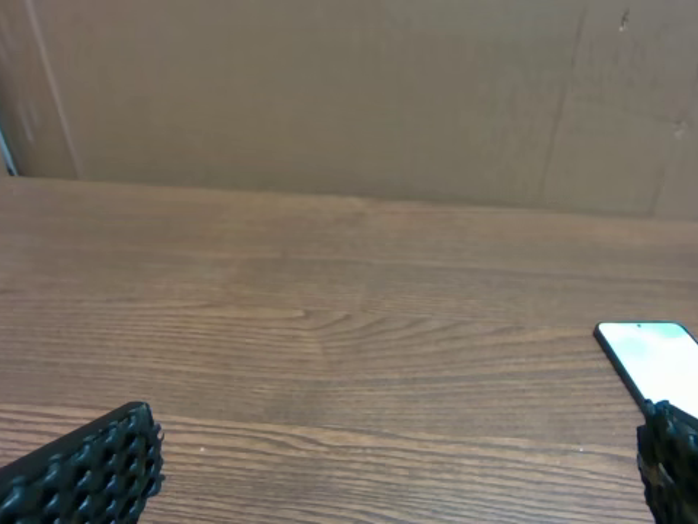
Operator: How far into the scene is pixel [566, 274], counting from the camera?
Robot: That's 0.46 m.
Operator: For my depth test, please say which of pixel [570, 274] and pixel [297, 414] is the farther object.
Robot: Pixel [570, 274].
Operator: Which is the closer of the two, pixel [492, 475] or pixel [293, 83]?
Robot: Pixel [492, 475] is nearer the lens.
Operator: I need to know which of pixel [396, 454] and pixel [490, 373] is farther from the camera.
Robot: I think pixel [490, 373].
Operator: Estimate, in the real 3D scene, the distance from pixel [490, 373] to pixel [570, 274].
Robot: Looks like 0.18 m.
